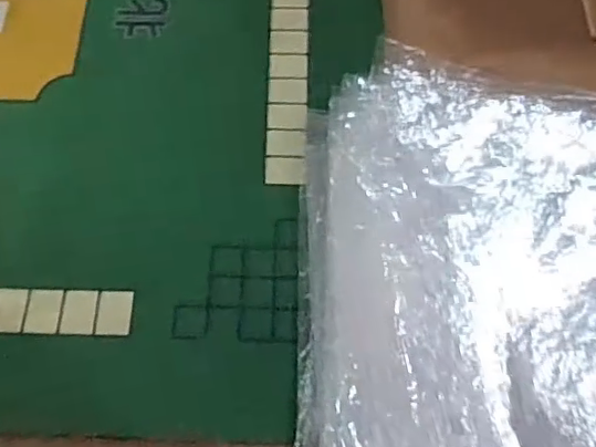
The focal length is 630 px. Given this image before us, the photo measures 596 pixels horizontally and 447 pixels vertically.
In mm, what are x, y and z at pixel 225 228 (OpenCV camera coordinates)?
(-67, 6, 567)

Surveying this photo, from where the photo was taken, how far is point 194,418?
0.506 meters

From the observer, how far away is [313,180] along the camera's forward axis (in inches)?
22.23

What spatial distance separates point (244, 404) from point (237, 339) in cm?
5.6

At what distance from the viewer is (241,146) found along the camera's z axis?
0.600 metres

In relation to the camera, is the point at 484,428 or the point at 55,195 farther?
the point at 55,195

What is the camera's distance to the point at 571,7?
691 mm

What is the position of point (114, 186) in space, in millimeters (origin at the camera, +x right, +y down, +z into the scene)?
(-172, -33, 585)

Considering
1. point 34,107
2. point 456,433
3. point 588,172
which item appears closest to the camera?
point 456,433

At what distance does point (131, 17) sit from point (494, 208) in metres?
0.420

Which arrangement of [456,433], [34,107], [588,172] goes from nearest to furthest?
[456,433]
[588,172]
[34,107]

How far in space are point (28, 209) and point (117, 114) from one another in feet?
0.415

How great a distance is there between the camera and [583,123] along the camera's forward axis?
22.07 inches

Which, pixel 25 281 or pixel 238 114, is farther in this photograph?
pixel 238 114

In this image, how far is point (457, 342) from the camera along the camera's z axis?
0.521 metres

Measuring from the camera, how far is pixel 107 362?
1.704 ft

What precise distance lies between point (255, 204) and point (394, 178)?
4.95 inches

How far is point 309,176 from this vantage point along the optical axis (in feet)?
1.869

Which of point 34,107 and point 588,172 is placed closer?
point 588,172

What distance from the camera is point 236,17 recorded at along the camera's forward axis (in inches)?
26.23

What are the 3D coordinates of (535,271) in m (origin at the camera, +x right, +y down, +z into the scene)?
(0.203, 0.042, 0.543)

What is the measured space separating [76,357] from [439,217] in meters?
0.331

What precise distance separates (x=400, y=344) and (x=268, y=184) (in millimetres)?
193
